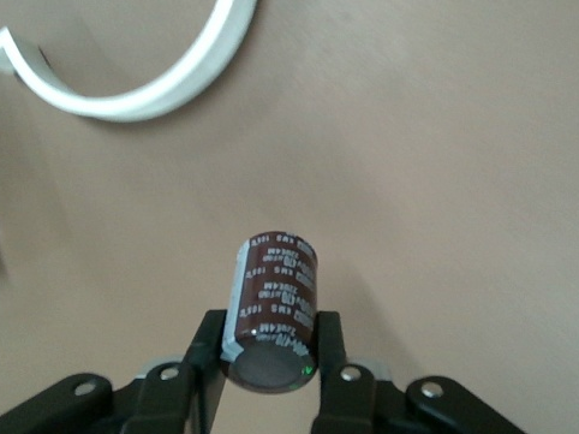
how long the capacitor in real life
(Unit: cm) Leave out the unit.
5.2
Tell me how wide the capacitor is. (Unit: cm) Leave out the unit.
2.8
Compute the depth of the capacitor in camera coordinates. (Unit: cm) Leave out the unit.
13.6
